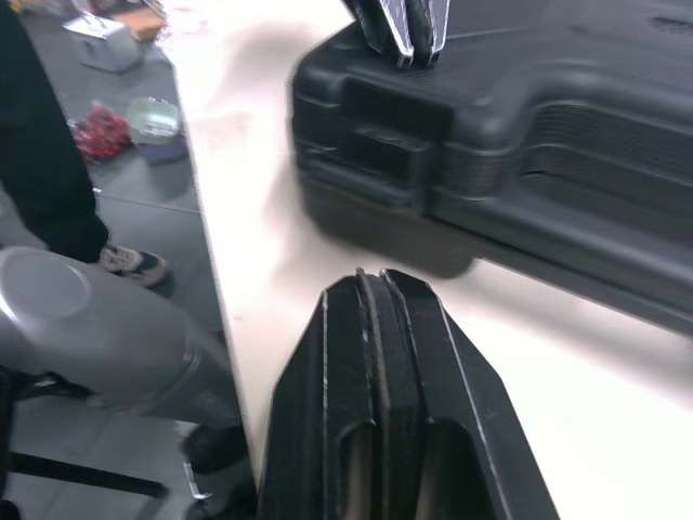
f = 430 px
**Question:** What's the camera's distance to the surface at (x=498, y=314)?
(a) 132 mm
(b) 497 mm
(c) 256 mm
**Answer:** (a) 132 mm

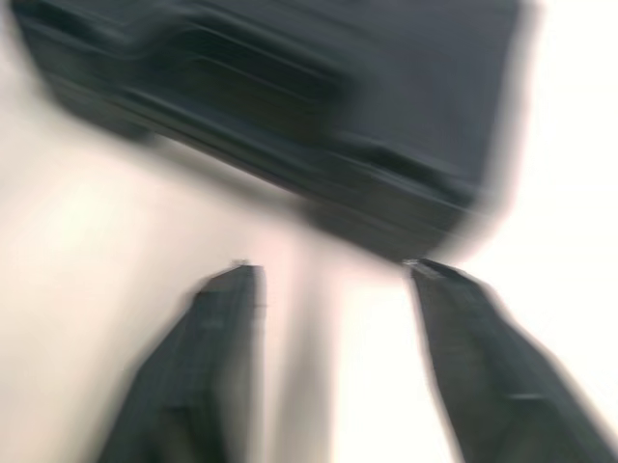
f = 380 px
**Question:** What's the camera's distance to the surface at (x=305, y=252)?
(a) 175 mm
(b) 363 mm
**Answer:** (a) 175 mm

